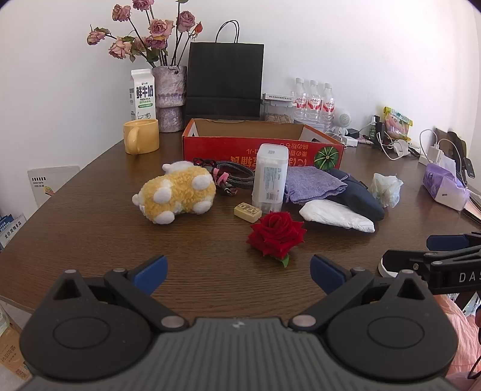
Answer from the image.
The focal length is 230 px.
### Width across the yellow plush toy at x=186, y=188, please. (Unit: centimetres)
9.3 centimeters

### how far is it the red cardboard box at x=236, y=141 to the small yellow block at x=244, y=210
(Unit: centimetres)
16.1 centimeters

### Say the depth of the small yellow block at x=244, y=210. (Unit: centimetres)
28.9 centimeters

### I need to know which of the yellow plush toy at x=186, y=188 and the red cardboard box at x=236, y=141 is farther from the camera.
the red cardboard box

